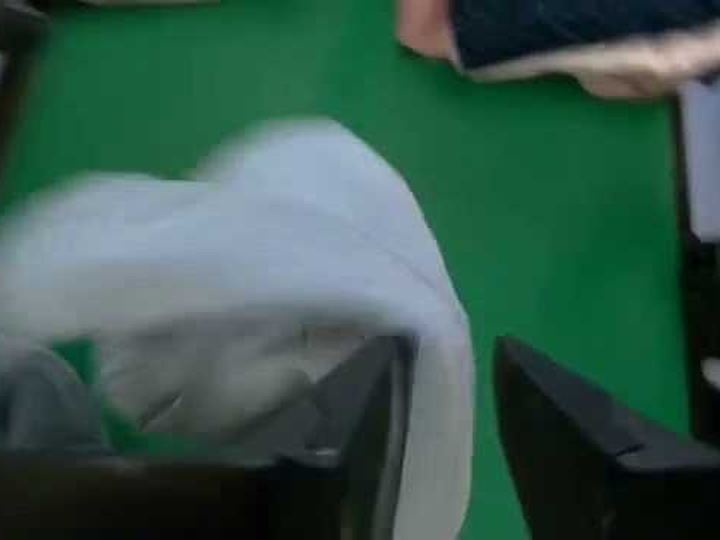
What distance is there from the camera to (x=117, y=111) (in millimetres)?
520

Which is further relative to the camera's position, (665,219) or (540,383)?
(665,219)

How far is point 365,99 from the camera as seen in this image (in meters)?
0.546

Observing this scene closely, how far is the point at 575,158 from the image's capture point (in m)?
0.548

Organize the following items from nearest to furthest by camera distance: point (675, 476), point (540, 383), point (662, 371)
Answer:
point (675, 476) → point (540, 383) → point (662, 371)

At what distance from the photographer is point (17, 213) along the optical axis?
48.4 centimetres

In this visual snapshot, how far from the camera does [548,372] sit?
82mm

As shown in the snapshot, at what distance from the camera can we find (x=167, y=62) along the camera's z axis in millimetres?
539

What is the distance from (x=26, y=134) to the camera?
50.6 centimetres

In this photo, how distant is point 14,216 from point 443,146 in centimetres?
43.5

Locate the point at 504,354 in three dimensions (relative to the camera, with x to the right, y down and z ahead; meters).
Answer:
(0.029, 0.017, 0.095)

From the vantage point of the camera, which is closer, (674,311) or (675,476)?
(675,476)

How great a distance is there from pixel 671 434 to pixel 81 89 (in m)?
0.606

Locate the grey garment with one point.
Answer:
[254,255]

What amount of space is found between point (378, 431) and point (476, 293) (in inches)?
17.36

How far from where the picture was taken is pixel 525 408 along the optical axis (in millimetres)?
83

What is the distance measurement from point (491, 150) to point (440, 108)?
0.248 ft

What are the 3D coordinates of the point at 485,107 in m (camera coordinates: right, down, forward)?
(0.146, -0.189, 0.556)
